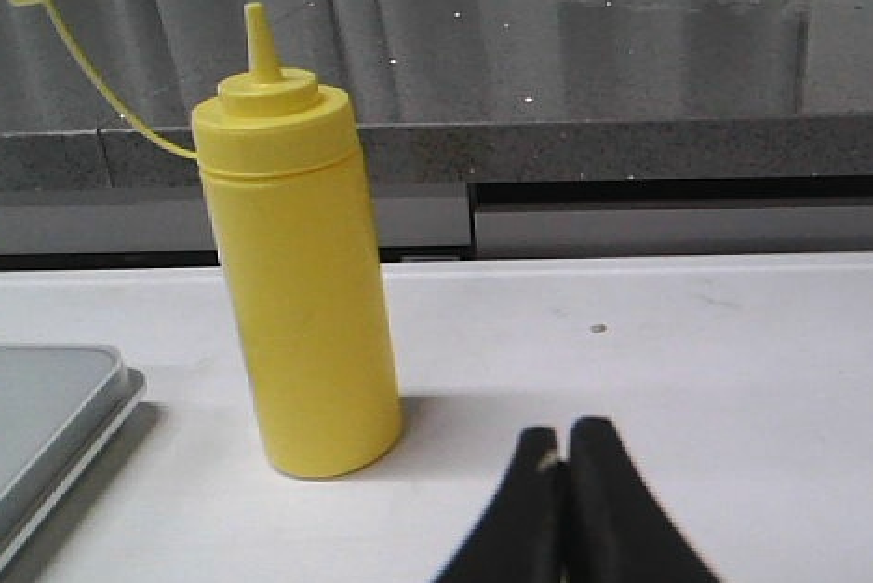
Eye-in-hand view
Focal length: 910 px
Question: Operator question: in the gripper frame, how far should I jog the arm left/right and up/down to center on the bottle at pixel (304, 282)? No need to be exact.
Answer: left by 107 mm and down by 70 mm

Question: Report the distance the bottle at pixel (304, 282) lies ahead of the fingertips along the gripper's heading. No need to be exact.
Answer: 233 mm

